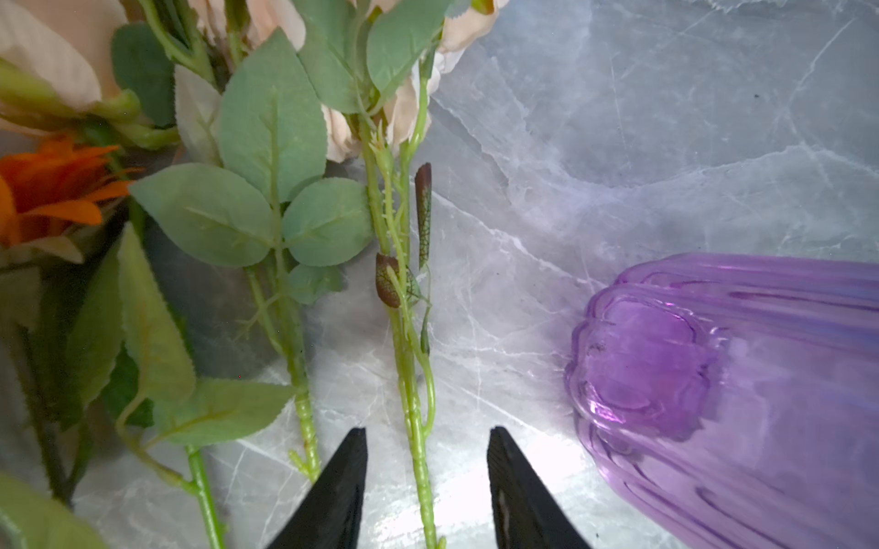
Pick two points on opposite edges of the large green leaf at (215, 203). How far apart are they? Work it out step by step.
Physical size ≈ 3.1 cm
Opposite edges: (173, 241), (244, 179)
Size in pixels = √((244 − 173)² + (241 − 179)²) = 94 px
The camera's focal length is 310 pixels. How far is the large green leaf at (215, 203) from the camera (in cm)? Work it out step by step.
Distance = focal length × physical size ÷ size in pixels = 310 × 3.1 ÷ 94 = 10.2 cm
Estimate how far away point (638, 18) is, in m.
0.16
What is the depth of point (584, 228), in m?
0.16
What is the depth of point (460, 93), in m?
0.15
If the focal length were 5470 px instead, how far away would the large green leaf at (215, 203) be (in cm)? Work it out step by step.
Distance = focal length × physical size ÷ size in pixels = 5470 × 3.1 ÷ 94 = 180.4 cm
